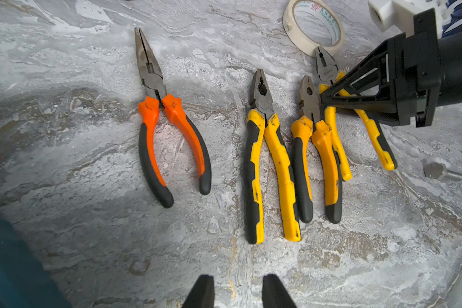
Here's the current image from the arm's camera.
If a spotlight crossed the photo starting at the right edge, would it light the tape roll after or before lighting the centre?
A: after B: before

B

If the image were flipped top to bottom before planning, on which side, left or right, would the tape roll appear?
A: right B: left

A

